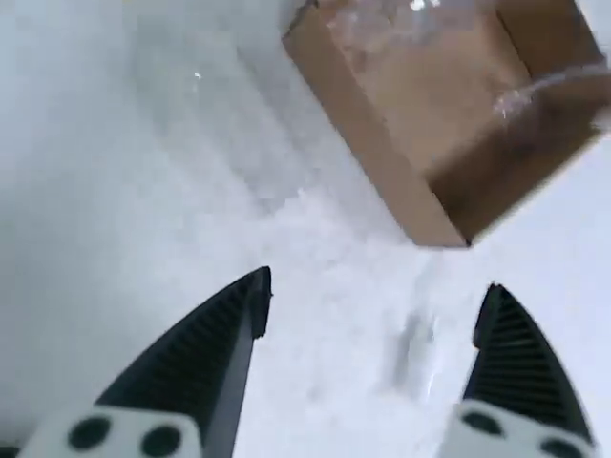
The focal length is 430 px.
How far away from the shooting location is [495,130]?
0.950 feet

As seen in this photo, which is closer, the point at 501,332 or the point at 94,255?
the point at 501,332

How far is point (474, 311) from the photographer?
10.92 inches

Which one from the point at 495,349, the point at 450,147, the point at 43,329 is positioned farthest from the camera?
the point at 450,147

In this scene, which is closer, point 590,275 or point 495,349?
point 495,349

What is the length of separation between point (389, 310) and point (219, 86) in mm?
168

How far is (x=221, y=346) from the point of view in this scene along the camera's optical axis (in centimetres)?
9.8

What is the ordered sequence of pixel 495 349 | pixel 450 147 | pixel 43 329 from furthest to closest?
1. pixel 450 147
2. pixel 43 329
3. pixel 495 349

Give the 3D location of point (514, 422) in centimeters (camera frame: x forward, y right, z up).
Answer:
(7.6, 3.5, -3.4)

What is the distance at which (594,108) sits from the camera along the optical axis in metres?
0.282

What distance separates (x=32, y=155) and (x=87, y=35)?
0.071m

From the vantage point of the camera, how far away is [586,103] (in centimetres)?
28.6

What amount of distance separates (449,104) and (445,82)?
0.048 ft

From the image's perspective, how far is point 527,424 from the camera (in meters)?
0.076

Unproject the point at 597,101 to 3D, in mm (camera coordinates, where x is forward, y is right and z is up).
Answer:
(278, 182, 83)

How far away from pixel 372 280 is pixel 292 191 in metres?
0.073

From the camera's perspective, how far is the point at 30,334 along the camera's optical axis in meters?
0.217

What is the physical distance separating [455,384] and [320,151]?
6.63 inches

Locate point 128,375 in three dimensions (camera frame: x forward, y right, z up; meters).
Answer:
(0.087, -0.038, -0.030)

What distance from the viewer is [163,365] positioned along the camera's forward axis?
91 millimetres

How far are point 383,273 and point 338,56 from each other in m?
0.127

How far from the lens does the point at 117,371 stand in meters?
0.226
